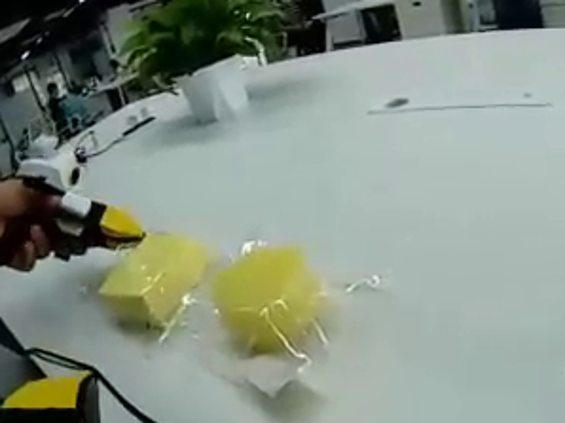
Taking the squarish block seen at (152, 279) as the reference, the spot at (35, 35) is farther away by 468.4 cm.
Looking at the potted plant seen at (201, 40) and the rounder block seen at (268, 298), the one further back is the potted plant.
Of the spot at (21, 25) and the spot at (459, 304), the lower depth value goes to the spot at (459, 304).
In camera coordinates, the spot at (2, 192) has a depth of 36.4 cm.
